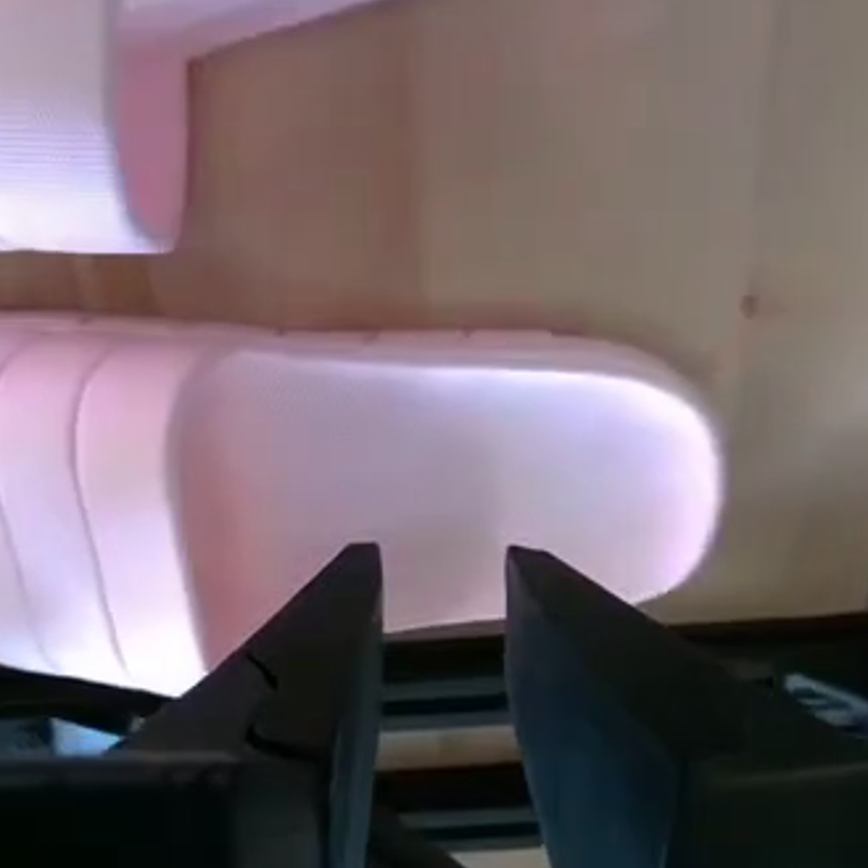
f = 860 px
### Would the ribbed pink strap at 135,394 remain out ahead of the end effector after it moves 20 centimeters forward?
No

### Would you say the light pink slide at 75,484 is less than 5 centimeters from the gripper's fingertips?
No

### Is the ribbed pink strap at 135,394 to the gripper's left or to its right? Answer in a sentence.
With the gripper as reference, the ribbed pink strap at 135,394 sits to the left.

